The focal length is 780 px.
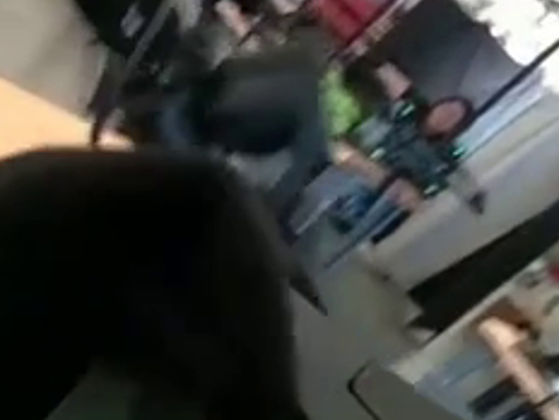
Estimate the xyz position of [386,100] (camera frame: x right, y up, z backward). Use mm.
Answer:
(485, 524, -3852)

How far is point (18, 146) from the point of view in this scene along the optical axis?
3.729 feet

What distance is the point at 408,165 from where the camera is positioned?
3.910m

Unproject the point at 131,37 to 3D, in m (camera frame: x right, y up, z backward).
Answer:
(-0.092, 0.107, -0.473)

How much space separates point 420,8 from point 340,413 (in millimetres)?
4409

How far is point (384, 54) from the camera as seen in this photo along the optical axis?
431.0 cm

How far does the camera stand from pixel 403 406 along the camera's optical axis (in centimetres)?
6.9

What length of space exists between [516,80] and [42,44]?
7.779ft

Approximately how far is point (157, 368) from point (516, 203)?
15.945ft

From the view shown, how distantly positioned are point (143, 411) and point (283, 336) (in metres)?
0.020

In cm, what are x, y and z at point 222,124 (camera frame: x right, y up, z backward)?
(-3.6, 5.3, -48.3)

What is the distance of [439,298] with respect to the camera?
4.857 m

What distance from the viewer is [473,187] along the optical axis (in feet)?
14.573

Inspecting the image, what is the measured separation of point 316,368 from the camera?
0.244 feet

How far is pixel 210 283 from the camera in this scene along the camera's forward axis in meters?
0.093

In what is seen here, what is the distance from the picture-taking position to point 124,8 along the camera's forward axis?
472 millimetres
